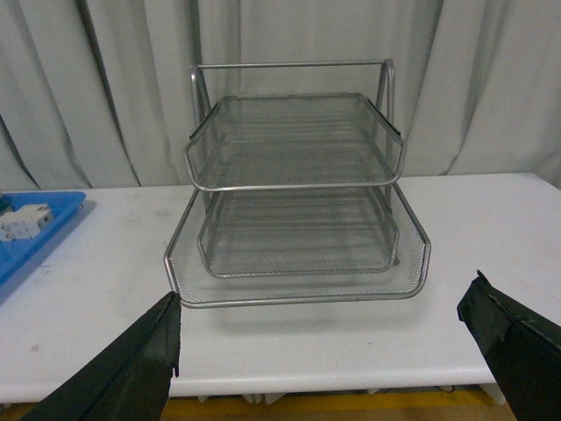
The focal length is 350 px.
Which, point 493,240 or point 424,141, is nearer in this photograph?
point 493,240

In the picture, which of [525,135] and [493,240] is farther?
[525,135]

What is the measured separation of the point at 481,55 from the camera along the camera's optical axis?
61.5 cm

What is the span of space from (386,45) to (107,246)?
60.1 centimetres

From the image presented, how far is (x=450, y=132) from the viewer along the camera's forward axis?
2.301 ft

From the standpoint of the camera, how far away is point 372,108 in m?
0.544

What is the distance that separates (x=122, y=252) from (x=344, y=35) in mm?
532

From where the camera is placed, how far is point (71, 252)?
579 mm

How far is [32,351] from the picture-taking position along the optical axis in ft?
1.359

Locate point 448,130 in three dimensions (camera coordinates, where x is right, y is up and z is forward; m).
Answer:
(0.337, 0.170, 0.699)

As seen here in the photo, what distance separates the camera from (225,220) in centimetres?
64.4

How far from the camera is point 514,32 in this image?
1.875 ft

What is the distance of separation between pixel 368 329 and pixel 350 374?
0.071 meters

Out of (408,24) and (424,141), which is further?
(424,141)

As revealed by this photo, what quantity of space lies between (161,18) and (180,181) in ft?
1.027

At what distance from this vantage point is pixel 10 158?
70.0cm

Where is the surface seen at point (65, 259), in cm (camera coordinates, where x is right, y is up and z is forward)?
(-35.0, -7.2, 56.3)
